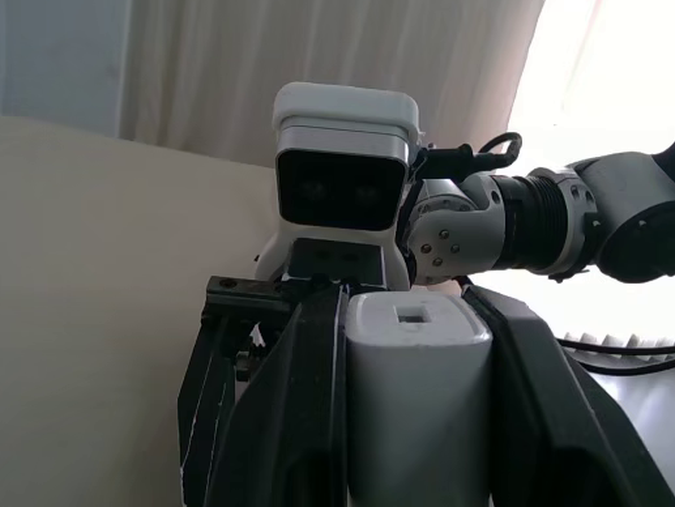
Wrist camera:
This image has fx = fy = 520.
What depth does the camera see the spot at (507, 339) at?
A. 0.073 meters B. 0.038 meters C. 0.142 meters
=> A
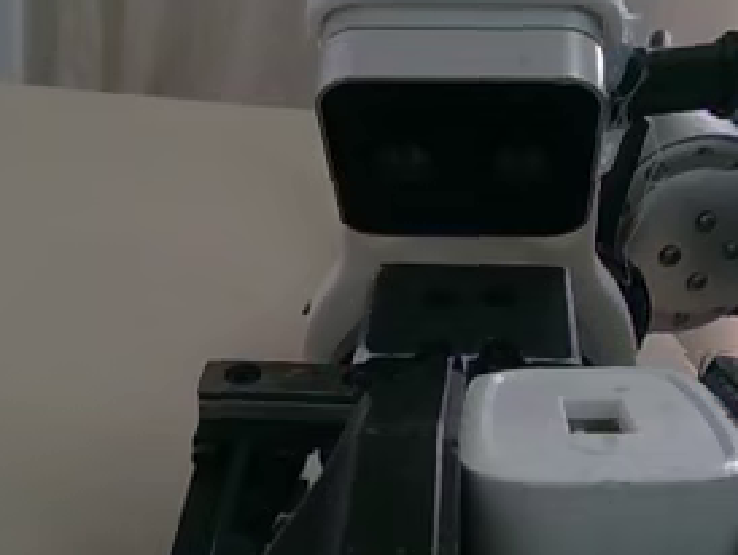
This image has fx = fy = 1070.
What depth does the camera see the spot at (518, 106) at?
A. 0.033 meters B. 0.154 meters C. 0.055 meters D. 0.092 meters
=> B
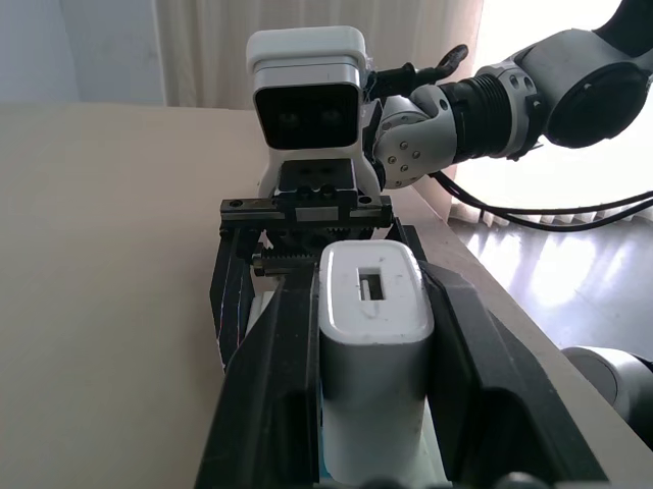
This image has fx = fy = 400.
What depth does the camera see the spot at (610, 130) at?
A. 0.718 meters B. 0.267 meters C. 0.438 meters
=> B
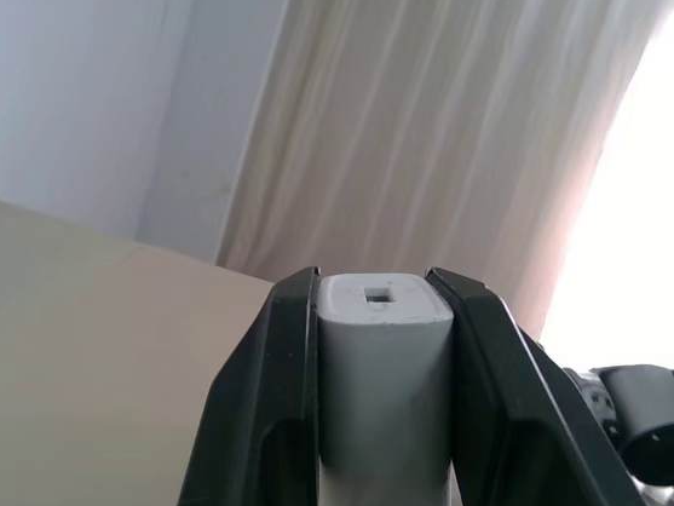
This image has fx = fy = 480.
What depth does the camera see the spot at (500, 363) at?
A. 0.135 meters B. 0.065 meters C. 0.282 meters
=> B
